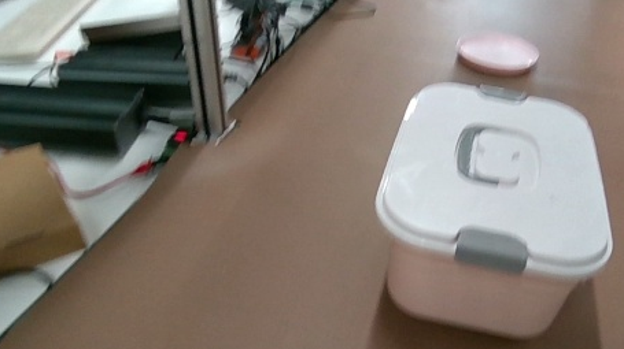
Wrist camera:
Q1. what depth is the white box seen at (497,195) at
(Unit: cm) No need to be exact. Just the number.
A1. 55

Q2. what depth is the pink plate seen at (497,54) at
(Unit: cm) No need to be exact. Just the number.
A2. 119

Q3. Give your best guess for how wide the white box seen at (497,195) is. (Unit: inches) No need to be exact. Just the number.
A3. 9

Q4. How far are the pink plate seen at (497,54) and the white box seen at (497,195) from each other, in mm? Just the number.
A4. 742

